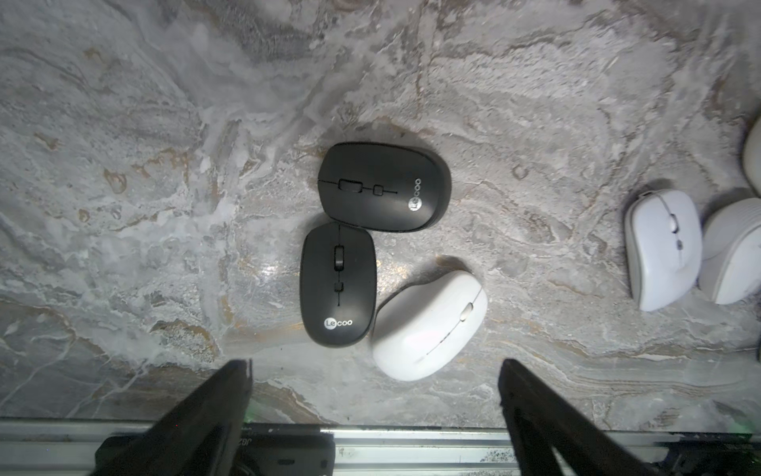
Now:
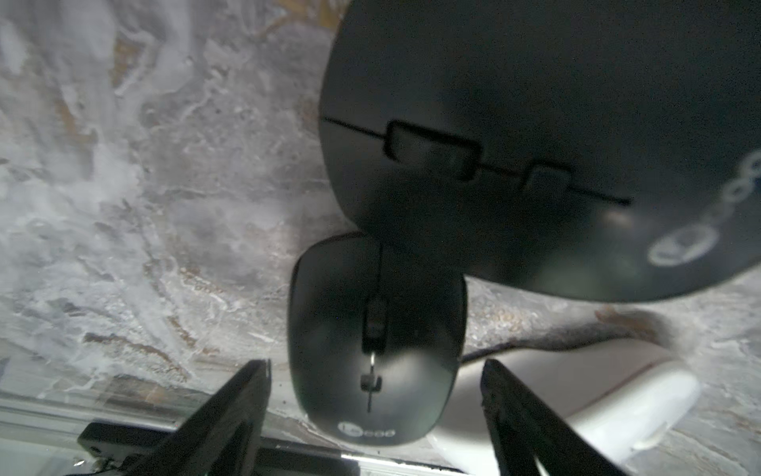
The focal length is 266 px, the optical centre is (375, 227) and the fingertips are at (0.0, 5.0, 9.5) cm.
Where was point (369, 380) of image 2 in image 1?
[337, 286]
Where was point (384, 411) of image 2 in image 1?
[346, 303]
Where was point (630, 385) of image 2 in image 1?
[448, 283]
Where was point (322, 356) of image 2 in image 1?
[317, 278]
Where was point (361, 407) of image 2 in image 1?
[335, 303]
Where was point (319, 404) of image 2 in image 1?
[314, 312]
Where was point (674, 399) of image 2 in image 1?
[467, 288]
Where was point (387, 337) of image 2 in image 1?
[344, 265]
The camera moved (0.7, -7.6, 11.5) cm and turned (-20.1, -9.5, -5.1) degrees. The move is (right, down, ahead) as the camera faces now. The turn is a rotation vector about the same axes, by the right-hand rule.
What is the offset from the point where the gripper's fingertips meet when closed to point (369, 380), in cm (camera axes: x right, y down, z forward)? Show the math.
Match in image 1: (337, 286)
Lens distortion: small
Without the rotation = (337, 286) rotated by (20.1, 9.5, 5.1) degrees = (381, 190)
Parallax in y = 190 − 380 = -190 px
Pixels from centre = 190 − 227 = -37 px
Depth = (focal length × move down − pixels from centre × move ahead) / parallax = (266 × (-7.6) − (-37) × 11.5) / (-190) = (-2021.6 − (-425.5)) / (-190) = -1596.1 / (-190) = 8.4 cm
Right of the camera ≈ -0.2 cm
Down from the camera ≈ 4.5 cm
From the fingertips = (right, down, depth) − fingertips = (-0.2, 4.5, 8.4) − (0.0, 5.0, 9.5) = (-0.2, -0.5, -1.1) cm
Between the fingers? yes
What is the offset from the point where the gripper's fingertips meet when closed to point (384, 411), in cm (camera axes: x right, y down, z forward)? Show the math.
Match in image 1: (346, 303)
Lens distortion: small
Without the rotation = (346, 303) rotated by (20.1, 9.5, 5.1) degrees = (389, 207)
Parallax in y = 207 − 411 = -204 px
Pixels from centre = 207 − 227 = -20 px
Depth = (focal length × move down − pixels from centre × move ahead) / parallax = (266 × (-7.6) − (-20) × 11.5) / (-204) = (-2021.6 − (-230)) / (-204) = -1791.6 / (-204) = 8.8 cm
Right of the camera ≈ 0.3 cm
Down from the camera ≈ 5.7 cm
From the fingertips = (right, down, depth) − fingertips = (0.3, 5.7, 8.8) − (0.0, 5.0, 9.5) = (0.3, 0.7, -0.7) cm
Between the fingers? yes
